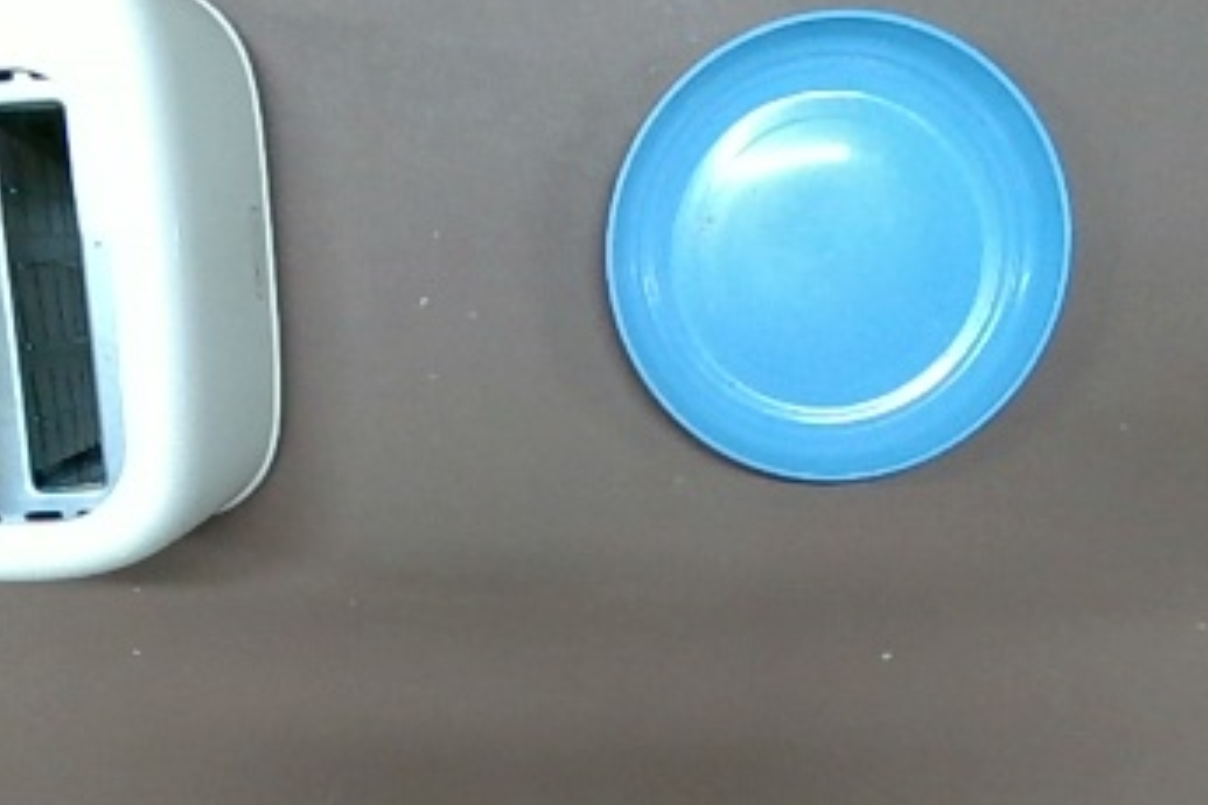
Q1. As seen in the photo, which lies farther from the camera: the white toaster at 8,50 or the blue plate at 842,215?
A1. blue plate

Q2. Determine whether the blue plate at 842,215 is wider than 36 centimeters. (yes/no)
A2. No

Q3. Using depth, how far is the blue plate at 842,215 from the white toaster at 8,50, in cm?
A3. 34.3

